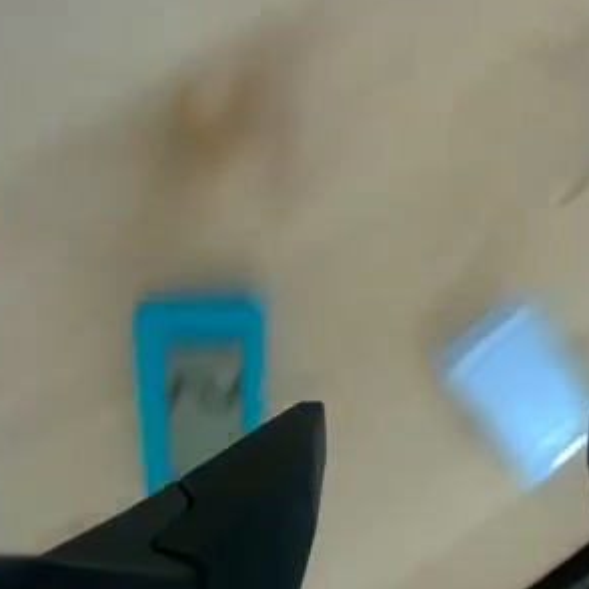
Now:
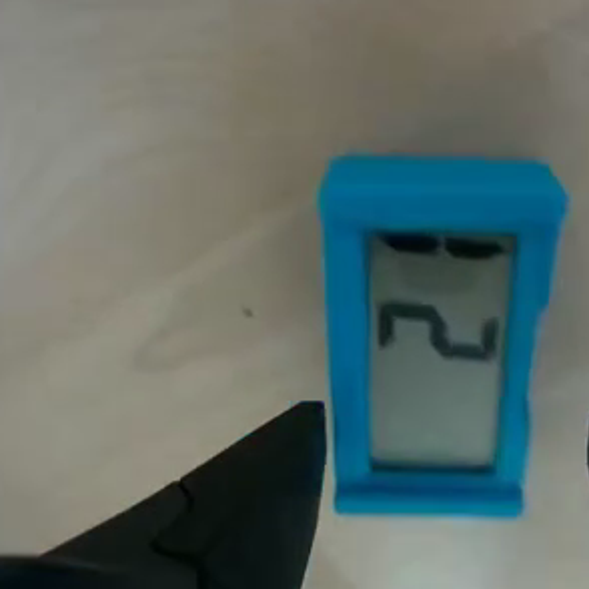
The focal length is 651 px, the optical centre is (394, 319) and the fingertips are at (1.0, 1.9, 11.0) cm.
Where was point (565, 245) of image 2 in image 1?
[275, 330]
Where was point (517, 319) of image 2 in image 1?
[248, 377]
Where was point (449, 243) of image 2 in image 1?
[208, 340]
